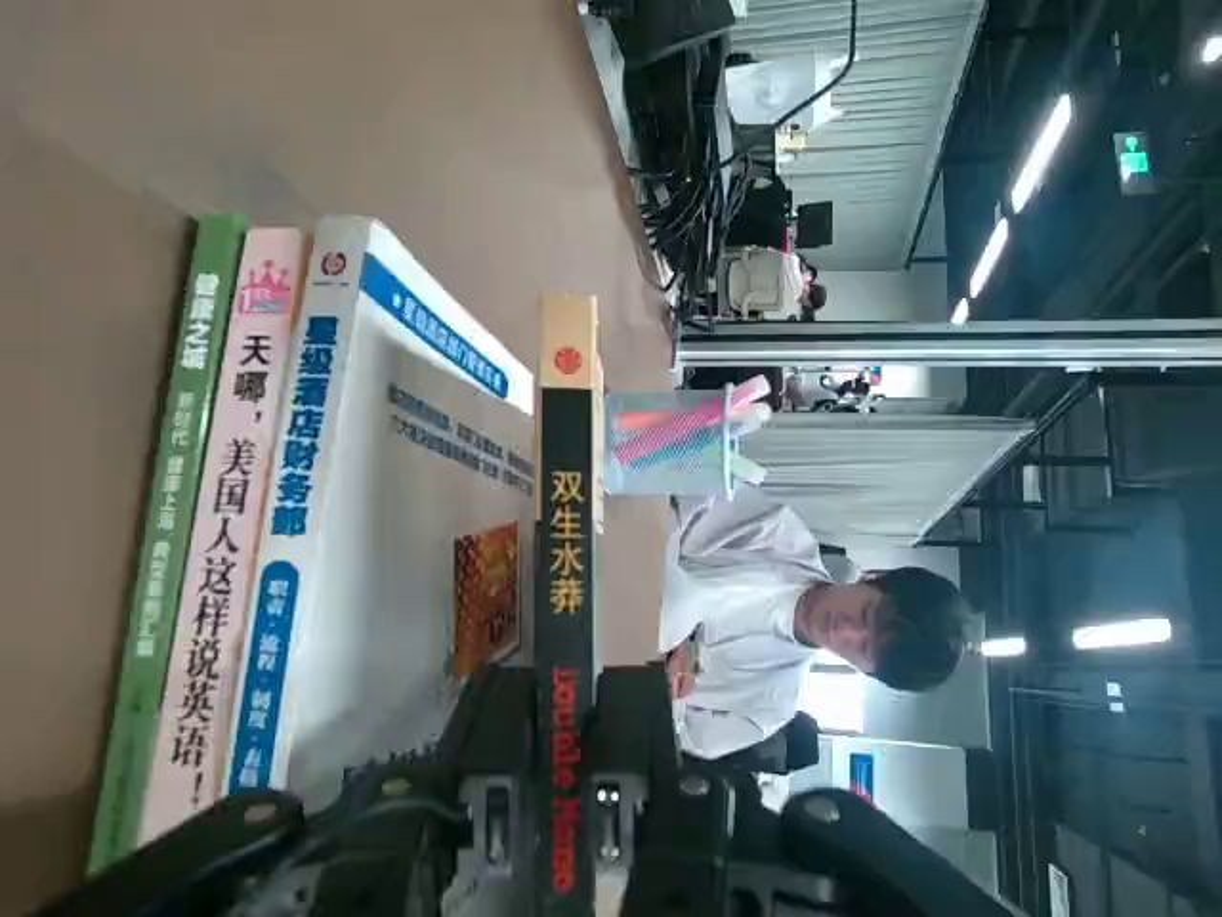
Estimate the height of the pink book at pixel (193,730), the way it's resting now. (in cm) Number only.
2.8
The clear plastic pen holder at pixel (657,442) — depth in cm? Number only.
54.6
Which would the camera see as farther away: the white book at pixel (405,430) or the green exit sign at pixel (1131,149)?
green exit sign
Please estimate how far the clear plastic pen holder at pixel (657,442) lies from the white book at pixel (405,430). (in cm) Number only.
36.8
